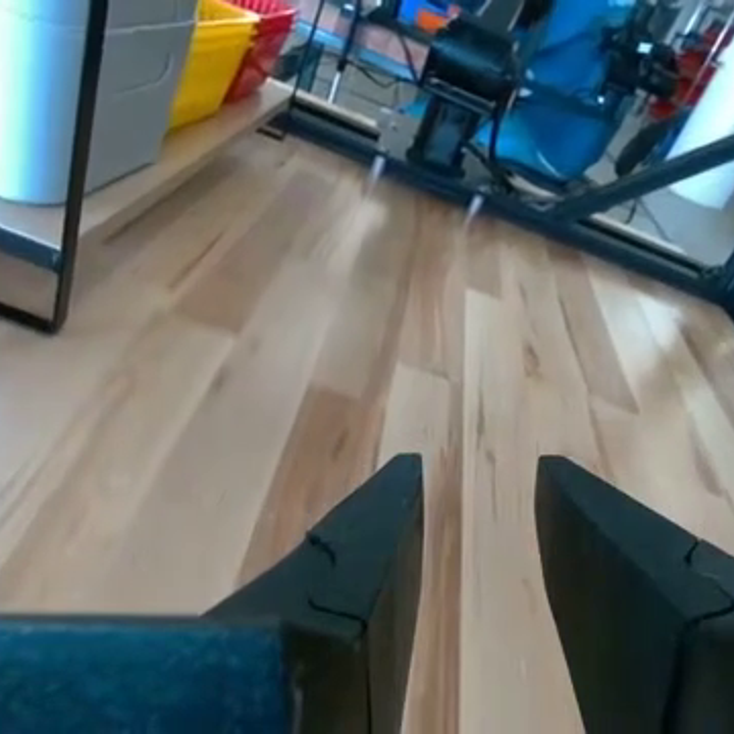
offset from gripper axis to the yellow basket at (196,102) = 168 millimetres to the left, 75 millimetres up
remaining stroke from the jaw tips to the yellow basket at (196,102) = 375 millimetres
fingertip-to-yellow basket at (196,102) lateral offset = 168 millimetres to the left
